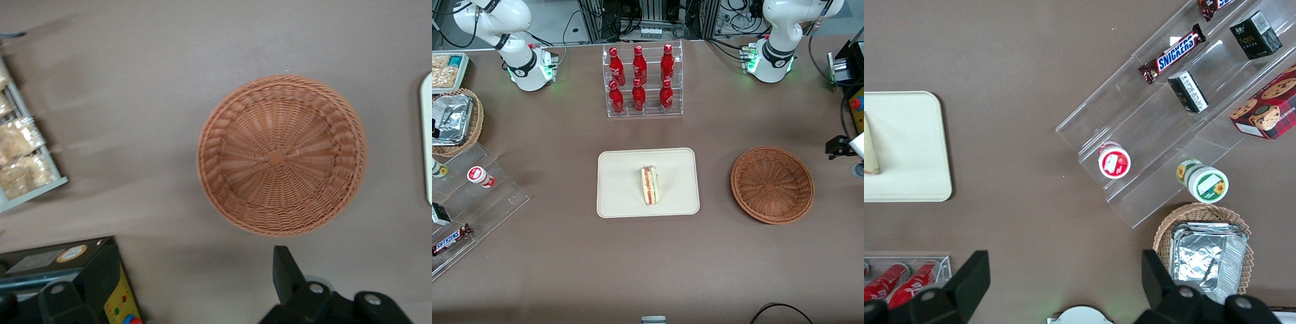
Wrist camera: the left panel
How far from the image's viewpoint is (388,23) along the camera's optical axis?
1.425 feet

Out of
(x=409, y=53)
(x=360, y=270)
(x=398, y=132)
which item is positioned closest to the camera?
(x=409, y=53)

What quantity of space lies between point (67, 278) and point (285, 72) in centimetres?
55.8

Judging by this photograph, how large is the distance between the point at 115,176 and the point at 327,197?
0.44m

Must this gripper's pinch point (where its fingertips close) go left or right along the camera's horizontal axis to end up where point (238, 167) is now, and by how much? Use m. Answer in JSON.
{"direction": "right", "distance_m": 0.053}

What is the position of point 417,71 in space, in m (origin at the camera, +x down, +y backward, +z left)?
(-0.162, -0.448, -0.343)

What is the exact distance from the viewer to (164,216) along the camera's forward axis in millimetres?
580

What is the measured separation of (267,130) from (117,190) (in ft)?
1.14

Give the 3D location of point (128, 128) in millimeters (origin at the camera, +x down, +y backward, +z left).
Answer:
(-76, -535, 183)

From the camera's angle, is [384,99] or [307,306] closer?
[307,306]

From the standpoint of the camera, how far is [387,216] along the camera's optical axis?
1.711 feet

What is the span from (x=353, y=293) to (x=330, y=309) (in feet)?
1.94

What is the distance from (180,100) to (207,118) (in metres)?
0.06

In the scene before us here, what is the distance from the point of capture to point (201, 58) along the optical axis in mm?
483

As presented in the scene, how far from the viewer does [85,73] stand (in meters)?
0.52

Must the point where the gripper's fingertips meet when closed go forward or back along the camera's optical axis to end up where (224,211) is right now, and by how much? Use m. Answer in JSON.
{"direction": "forward", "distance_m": 0.334}

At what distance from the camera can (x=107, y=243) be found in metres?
0.58

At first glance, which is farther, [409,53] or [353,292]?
[353,292]

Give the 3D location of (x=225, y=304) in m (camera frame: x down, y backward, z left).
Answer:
(0.333, -0.624, -0.019)

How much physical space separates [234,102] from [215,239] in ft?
1.00

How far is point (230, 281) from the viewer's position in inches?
23.83

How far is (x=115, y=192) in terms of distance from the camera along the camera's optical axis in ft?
1.90

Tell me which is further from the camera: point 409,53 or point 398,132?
point 398,132

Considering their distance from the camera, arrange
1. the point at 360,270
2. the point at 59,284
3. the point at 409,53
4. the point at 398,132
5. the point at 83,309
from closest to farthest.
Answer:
the point at 83,309
the point at 59,284
the point at 409,53
the point at 398,132
the point at 360,270

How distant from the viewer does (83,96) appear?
0.53 metres

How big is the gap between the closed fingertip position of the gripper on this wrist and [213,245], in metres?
0.44

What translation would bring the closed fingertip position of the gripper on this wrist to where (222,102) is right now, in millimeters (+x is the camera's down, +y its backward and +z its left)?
(-159, -276, -20)
